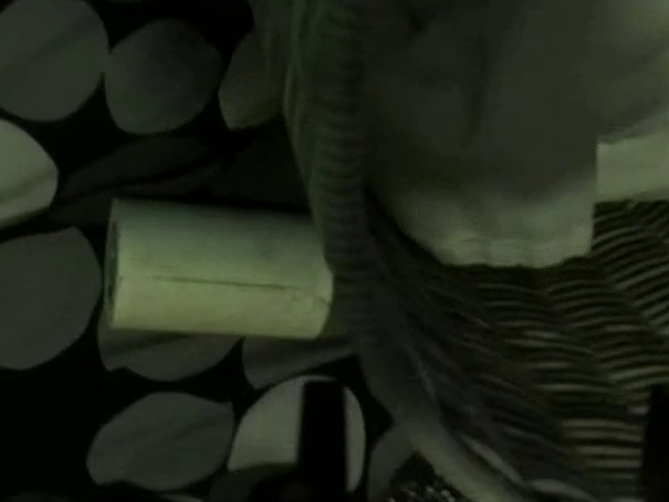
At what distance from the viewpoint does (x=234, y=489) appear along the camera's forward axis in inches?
21.55

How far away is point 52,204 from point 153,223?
49 mm

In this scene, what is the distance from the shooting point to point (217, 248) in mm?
437

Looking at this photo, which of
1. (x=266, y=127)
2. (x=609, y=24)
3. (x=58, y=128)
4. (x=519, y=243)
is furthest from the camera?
(x=266, y=127)

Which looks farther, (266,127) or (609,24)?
(266,127)

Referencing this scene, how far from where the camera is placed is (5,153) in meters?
0.42

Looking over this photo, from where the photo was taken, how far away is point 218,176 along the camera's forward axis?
45.9 centimetres

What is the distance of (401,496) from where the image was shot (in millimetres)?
571

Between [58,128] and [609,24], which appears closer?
[609,24]

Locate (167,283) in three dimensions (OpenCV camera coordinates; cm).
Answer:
(-7.5, 1.5, 42.7)

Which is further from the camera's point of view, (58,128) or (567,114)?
(58,128)

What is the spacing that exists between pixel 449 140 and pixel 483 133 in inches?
0.45

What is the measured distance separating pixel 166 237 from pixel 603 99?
8.21 inches

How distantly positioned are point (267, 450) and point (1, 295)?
0.568 feet

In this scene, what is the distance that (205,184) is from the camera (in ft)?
1.50

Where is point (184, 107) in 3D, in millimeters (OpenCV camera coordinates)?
(-67, -64, 436)

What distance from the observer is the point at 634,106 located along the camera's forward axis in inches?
12.20

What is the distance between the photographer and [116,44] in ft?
1.36

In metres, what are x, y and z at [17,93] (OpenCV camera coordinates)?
(-0.134, -0.066, 0.410)

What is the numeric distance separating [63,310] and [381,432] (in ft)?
0.66

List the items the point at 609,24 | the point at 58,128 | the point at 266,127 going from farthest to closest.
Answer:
1. the point at 266,127
2. the point at 58,128
3. the point at 609,24

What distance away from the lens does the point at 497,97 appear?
0.30m

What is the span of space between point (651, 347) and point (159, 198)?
236 mm
